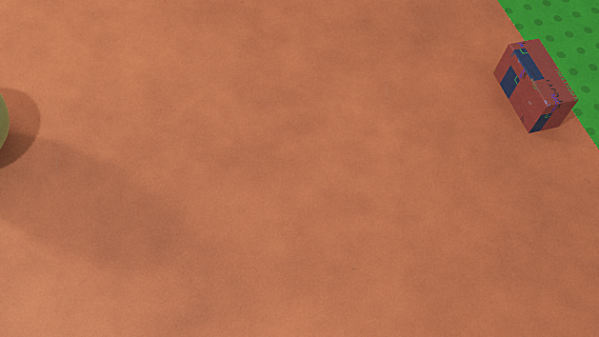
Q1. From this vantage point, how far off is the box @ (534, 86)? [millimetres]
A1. 498

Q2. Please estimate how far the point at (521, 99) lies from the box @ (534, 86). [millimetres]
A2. 20

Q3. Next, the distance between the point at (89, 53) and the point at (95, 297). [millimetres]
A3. 203

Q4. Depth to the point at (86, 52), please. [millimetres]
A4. 514

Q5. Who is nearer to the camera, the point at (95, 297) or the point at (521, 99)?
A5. point at (95, 297)

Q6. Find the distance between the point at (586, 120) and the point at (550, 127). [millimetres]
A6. 1289

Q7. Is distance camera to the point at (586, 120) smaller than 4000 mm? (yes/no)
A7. yes

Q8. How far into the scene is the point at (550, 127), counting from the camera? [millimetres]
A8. 519

